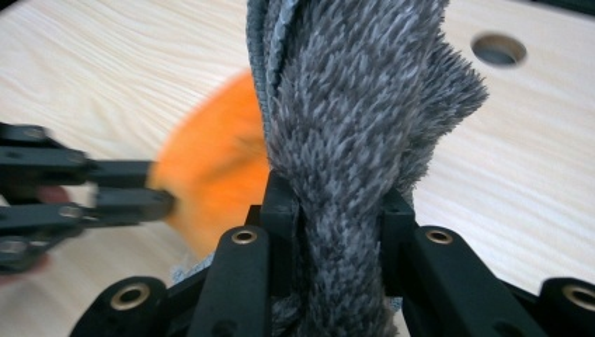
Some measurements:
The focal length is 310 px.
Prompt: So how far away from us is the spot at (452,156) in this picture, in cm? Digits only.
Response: 24

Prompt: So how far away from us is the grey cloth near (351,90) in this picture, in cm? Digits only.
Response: 7

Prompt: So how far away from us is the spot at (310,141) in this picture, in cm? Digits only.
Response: 8

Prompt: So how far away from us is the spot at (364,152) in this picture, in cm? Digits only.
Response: 7

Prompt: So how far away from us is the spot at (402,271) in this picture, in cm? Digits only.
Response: 8

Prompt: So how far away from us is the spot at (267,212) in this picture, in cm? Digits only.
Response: 8

